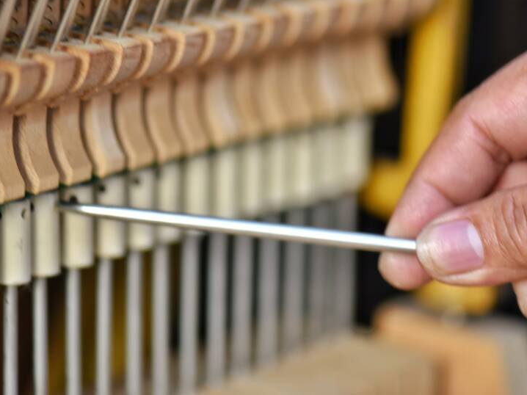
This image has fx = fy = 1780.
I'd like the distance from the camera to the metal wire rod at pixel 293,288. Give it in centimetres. The camera is 73.0 cm from the metal wire rod at pixel 293,288.
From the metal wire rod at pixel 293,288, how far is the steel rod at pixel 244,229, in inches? The distance is about 7.3 in.
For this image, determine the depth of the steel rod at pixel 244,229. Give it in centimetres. Somewhere near 54.9 cm.
